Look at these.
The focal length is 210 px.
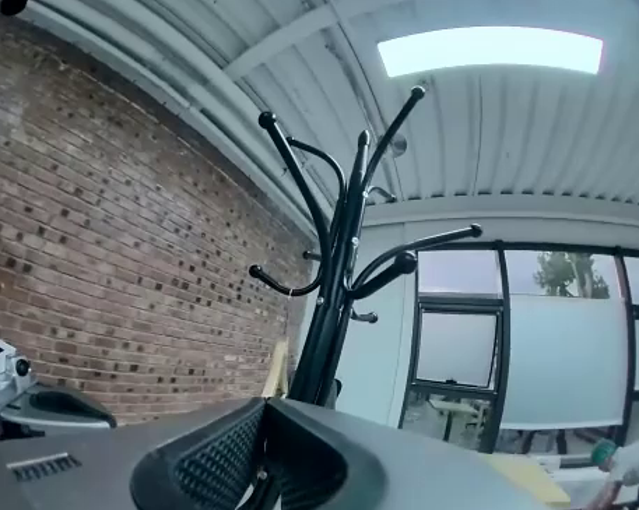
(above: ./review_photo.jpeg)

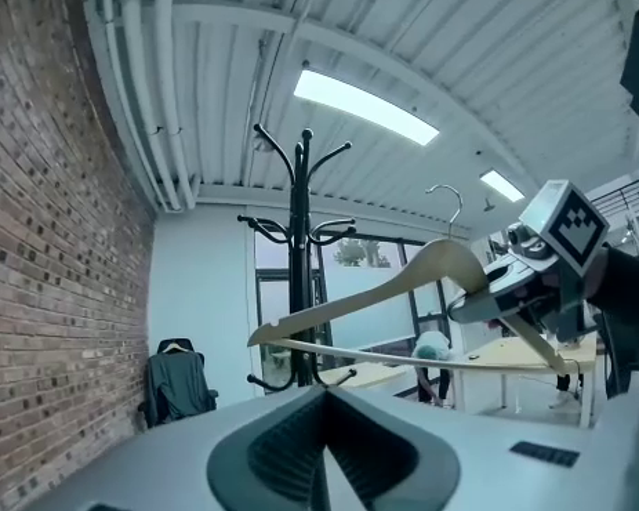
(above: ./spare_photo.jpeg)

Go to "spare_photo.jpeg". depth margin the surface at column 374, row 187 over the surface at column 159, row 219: 0.83 m
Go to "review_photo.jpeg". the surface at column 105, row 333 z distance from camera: 0.63 m
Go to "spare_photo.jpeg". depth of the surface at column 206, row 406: 1.46 m
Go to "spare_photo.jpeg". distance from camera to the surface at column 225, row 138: 1.86 m
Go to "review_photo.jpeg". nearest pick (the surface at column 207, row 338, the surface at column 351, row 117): the surface at column 207, row 338
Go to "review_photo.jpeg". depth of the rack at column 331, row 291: 0.28 m
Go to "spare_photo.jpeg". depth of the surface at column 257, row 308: 2.28 m
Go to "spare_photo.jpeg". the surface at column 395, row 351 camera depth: 2.92 m
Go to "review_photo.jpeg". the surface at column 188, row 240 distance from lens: 1.14 m
